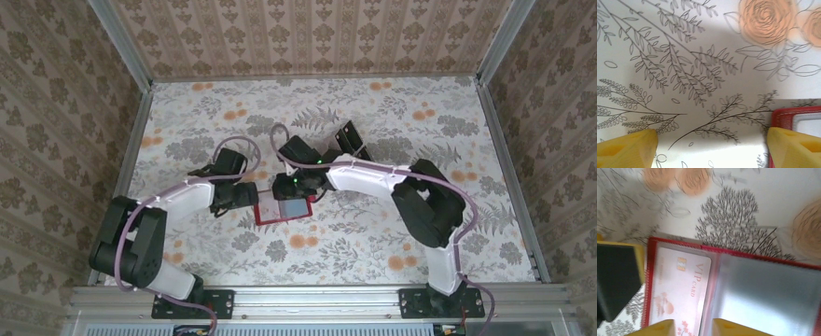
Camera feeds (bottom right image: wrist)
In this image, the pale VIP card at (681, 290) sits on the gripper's left.
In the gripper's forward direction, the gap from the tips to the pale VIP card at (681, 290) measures 0.056 meters.
